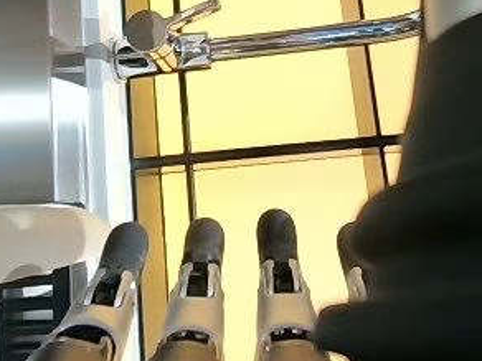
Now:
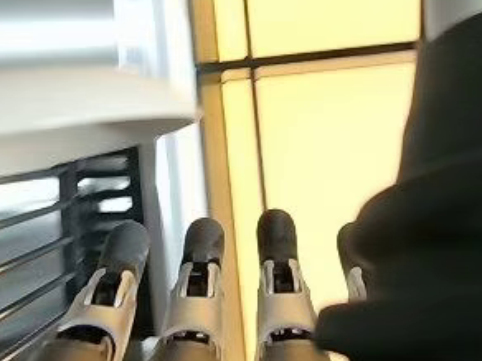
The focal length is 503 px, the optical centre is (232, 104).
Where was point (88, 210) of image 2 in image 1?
[7, 322]
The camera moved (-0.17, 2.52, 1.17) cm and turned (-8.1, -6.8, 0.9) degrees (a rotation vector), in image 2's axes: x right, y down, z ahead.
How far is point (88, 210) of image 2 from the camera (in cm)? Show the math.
Same point in image 1: (7, 322)
Lens distortion: small
With the camera's turn undone = (7, 322) rotated by (8.1, 6.8, -0.9) degrees = (87, 237)
Shift in y = 237 - 210 = 27 px
Pixels from centre = 237 - 104 = 133 px
Depth = (focal length · move down - pixels from centre · move ahead) / shift = (503 · 2.52 - 133 · 1.17) / 27 = (1267.56 - 155.61) / 27 = 1111.95 / 27 = 41.2 cm
